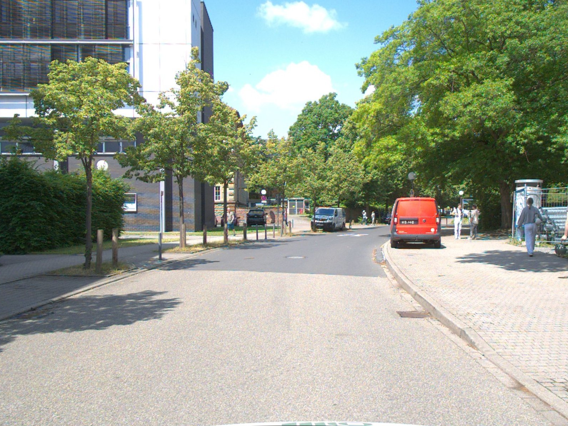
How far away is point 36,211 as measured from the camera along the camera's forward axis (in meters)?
19.9

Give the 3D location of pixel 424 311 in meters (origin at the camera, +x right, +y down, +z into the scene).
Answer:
(2.16, 1.44, 8.75)

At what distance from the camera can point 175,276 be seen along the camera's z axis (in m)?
13.7

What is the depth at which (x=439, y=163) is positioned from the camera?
111ft

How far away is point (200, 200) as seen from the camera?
43.5 m

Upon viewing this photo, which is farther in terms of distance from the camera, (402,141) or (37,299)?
(402,141)

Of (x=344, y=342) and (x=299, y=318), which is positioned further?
(x=299, y=318)

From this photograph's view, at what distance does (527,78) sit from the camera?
32608mm

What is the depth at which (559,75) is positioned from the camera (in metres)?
29.3

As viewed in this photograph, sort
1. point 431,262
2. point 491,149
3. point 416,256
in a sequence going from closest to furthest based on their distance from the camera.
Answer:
point 431,262 < point 416,256 < point 491,149

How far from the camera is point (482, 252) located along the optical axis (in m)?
17.1

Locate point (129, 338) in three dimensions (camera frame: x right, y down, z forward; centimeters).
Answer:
(-188, 146, 704)

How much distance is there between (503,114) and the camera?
26.5 m

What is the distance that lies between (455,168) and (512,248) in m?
13.2

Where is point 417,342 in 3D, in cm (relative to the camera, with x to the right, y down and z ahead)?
(163, 150, 695)

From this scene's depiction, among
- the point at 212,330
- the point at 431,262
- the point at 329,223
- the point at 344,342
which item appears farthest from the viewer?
the point at 329,223

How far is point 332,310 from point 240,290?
263cm

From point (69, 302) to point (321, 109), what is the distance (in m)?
70.5

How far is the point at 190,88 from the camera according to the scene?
20.0m

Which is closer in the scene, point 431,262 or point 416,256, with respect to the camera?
point 431,262

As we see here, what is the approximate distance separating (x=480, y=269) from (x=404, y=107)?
22.2 meters

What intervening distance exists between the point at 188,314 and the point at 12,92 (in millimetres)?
36077

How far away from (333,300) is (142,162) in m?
14.1
